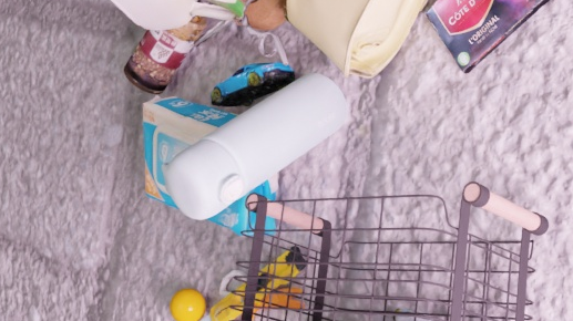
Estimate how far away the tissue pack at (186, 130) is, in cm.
110.1
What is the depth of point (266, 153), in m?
0.924
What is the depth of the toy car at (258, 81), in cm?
108.7
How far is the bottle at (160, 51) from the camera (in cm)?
118.8
